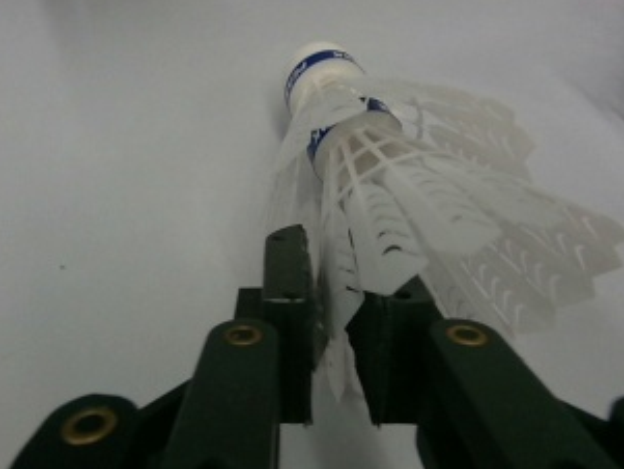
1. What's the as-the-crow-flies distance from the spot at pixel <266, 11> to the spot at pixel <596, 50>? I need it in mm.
133 millimetres
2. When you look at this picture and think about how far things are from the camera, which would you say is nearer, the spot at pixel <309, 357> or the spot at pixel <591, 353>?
the spot at pixel <309, 357>
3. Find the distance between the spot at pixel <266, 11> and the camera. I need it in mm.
183 millimetres
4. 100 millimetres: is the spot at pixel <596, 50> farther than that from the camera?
yep
